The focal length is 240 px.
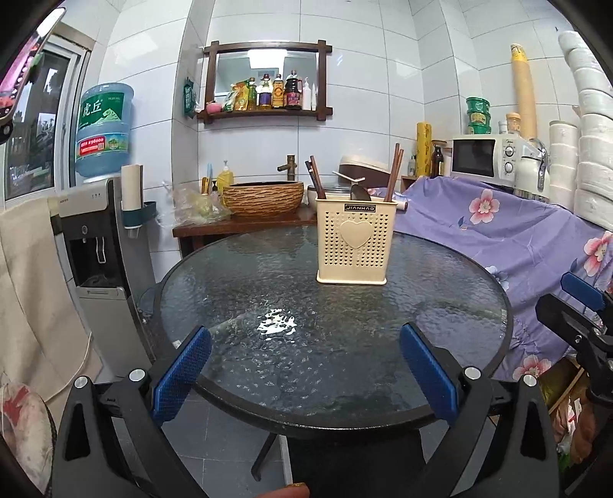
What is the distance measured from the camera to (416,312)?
13.34 inches

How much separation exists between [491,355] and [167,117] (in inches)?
48.39

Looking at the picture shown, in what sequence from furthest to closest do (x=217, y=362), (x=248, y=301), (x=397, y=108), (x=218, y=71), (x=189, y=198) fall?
(x=397, y=108) → (x=218, y=71) → (x=189, y=198) → (x=248, y=301) → (x=217, y=362)

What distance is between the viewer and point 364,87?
45.79 inches

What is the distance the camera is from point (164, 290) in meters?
0.40

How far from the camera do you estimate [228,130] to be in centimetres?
115.5

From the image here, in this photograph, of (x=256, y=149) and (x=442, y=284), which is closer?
(x=442, y=284)

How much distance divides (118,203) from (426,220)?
121.1cm

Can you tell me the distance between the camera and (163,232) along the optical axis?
915 mm

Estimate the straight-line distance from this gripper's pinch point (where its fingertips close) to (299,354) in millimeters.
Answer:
158

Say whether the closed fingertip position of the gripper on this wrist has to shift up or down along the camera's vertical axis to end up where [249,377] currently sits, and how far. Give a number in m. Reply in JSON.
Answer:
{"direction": "down", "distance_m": 0.096}

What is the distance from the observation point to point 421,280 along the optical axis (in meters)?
0.44

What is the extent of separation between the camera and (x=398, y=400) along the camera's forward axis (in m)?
0.19

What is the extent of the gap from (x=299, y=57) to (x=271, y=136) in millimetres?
574

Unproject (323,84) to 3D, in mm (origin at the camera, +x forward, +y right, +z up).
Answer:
(1106, 105, 1015)

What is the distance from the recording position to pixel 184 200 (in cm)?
89.6

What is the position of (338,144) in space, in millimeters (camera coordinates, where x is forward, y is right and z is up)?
(1286, 192, 677)

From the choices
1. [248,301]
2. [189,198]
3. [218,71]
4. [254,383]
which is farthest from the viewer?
[218,71]

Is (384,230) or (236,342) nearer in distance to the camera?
(236,342)

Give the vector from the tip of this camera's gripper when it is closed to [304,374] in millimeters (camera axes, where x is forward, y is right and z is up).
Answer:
(105, -2, -93)

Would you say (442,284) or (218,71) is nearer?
(442,284)

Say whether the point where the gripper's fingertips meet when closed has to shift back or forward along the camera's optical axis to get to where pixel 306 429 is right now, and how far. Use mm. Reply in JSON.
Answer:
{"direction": "forward", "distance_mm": 39}

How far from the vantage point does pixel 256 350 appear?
27.0cm

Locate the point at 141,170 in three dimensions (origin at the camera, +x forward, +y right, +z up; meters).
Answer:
(0.660, -0.598, 0.319)

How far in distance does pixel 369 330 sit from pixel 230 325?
0.20m

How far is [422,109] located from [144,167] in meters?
1.71

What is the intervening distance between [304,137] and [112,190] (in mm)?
1043
